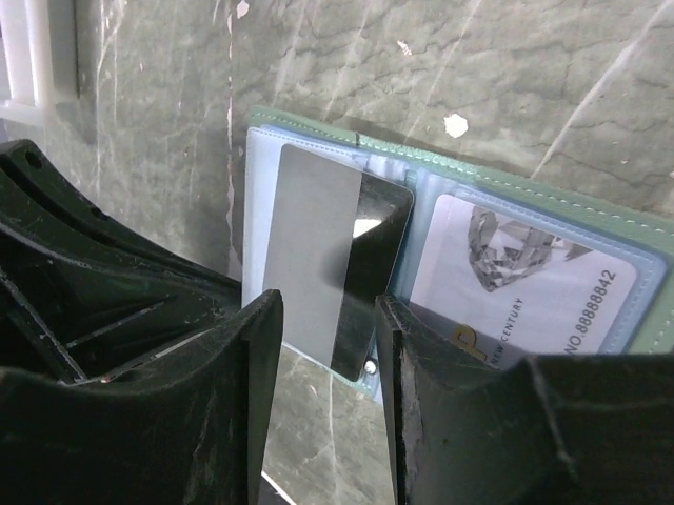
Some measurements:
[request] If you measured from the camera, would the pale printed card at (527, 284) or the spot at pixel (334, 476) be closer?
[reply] The pale printed card at (527, 284)
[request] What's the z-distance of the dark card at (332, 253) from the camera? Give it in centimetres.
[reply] 16.0 cm
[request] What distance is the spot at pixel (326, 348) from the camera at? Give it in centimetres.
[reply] 17.6 cm
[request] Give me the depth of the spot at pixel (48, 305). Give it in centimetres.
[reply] 16.8 cm
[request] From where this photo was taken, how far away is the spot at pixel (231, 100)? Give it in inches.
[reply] 7.6 in
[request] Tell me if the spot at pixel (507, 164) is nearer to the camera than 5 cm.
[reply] No
